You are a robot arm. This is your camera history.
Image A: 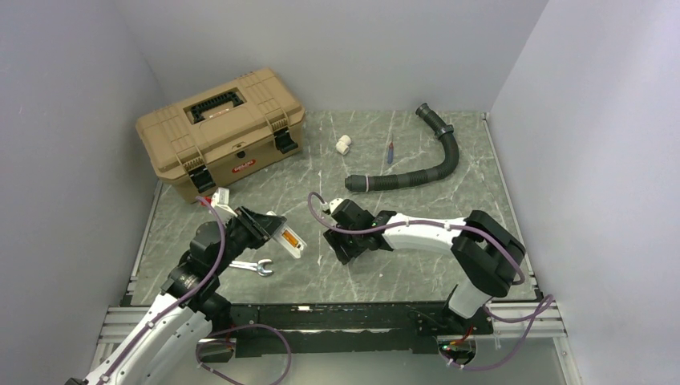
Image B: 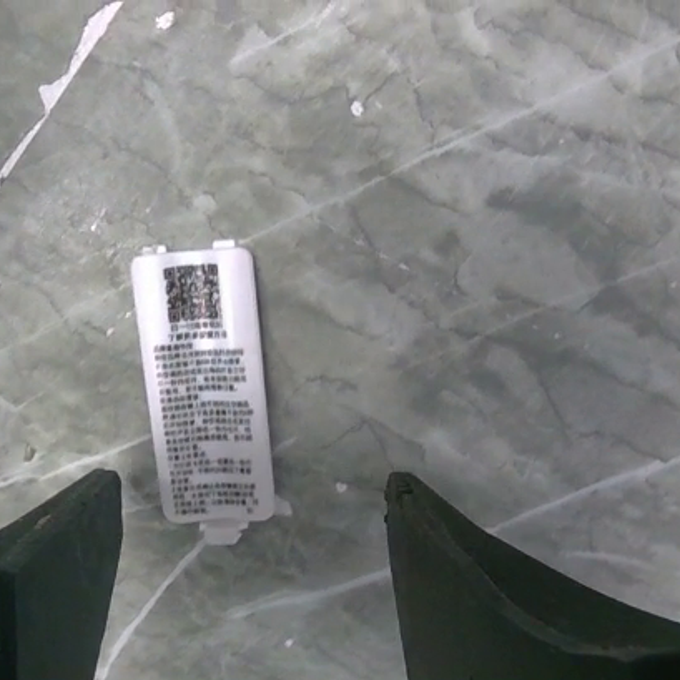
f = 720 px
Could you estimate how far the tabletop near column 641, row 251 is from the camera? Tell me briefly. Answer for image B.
Somewhere near 0.132 metres.
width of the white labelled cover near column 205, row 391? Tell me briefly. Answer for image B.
0.025 metres wide.
